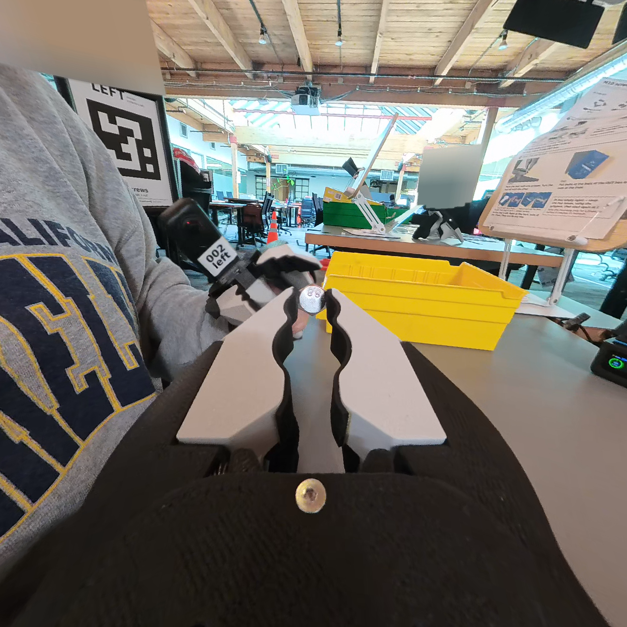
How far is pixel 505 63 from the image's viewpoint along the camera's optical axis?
472.8 centimetres

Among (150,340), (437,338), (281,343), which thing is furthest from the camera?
(437,338)

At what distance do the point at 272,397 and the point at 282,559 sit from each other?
3.6 centimetres

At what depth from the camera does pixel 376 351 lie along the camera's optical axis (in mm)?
90

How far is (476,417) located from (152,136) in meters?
0.97

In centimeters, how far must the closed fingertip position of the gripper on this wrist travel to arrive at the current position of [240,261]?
17.9

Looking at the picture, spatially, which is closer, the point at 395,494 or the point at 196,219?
the point at 395,494

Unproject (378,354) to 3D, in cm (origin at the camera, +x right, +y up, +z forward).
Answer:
(2.2, -1.4, 8.9)

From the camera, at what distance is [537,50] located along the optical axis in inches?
158.02

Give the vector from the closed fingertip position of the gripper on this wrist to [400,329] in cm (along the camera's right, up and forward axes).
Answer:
(13.7, -3.8, 26.1)

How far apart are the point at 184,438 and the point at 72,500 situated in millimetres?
205

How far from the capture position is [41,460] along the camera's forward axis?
0.17m

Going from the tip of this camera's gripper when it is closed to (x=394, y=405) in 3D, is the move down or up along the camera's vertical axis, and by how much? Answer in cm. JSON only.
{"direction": "down", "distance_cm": 3.9}

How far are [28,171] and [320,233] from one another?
0.69 m

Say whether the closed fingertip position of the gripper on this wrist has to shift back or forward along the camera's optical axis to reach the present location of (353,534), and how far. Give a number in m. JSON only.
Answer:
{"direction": "back", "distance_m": 0.108}

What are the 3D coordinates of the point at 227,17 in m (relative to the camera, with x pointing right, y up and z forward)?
(-1.279, 4.380, 3.896)

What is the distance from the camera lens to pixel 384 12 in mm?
3346

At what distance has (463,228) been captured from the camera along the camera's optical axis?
6.860 feet

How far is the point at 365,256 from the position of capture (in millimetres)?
572

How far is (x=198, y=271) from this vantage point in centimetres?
289.2

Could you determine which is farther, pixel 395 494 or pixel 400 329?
pixel 400 329

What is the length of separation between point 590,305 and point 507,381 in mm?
3780

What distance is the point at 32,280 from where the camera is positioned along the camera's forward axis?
0.613ft

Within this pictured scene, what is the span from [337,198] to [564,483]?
118.0 centimetres

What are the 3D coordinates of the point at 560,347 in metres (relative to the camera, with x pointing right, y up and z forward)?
(0.419, -0.058, 0.446)

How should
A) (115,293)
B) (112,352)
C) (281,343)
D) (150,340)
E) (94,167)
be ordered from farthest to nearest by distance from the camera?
(150,340), (94,167), (115,293), (112,352), (281,343)

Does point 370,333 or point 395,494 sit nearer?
point 395,494
